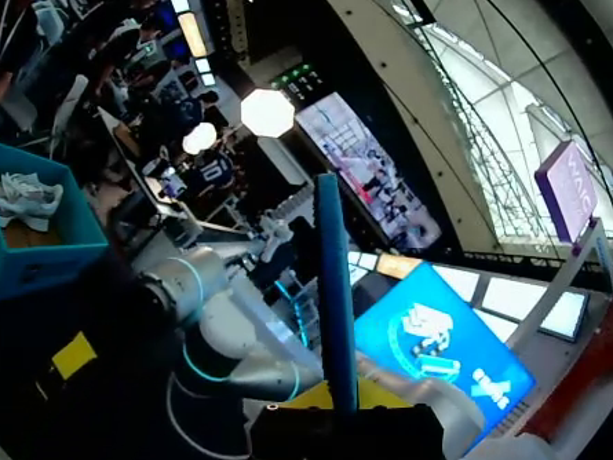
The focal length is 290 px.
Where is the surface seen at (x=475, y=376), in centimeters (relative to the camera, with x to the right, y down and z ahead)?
(92.3, 80.3, 126.4)

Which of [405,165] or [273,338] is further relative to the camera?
[405,165]

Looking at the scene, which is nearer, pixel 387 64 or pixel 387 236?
pixel 387 64

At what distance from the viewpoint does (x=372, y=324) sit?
1549mm

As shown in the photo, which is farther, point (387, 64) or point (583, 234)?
point (387, 64)

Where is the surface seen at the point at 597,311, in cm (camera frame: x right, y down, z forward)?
(271.2, 68.6, 162.9)

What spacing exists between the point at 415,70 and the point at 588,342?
5.32 m

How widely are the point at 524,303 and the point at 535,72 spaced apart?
11.253 feet

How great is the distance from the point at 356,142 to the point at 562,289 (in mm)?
5563

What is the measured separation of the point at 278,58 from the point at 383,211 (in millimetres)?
4618

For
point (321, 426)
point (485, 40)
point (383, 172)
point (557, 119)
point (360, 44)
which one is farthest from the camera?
point (383, 172)

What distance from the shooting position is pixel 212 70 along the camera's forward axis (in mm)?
6650

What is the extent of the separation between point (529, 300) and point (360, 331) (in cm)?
238.6

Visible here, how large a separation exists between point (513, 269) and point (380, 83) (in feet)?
14.43

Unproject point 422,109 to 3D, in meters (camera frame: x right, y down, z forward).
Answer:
(2.233, -2.520, 5.244)

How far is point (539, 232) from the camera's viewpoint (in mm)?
3982

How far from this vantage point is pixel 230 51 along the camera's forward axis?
634.4 cm

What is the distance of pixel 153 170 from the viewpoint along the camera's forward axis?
6.463ft

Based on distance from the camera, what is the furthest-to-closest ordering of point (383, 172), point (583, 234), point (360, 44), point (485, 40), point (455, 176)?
point (383, 172) → point (455, 176) → point (360, 44) → point (485, 40) → point (583, 234)

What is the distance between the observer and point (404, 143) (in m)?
5.95

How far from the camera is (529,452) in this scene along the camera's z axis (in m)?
0.29

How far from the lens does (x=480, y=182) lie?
16.734 feet

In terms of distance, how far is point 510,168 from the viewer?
418.3cm
